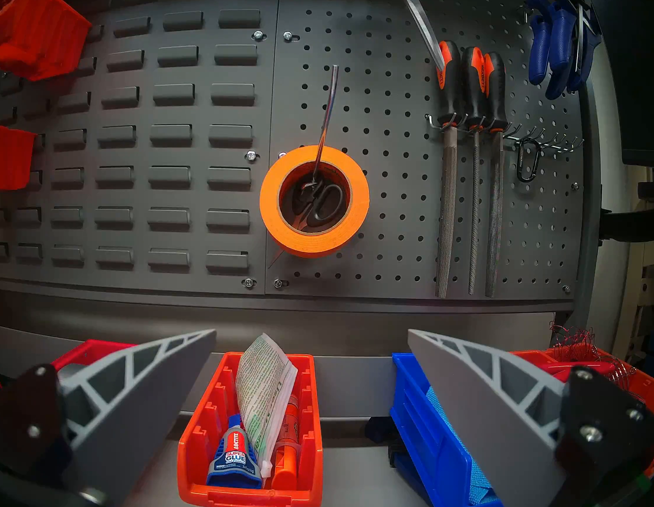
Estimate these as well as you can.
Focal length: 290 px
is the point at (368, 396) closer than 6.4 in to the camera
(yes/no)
no
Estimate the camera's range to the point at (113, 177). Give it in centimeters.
31.2 cm
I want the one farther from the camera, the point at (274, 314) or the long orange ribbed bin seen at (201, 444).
the point at (274, 314)
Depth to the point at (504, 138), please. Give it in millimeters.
356 mm
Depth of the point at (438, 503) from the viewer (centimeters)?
20.2 cm
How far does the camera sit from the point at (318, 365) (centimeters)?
32.9 cm
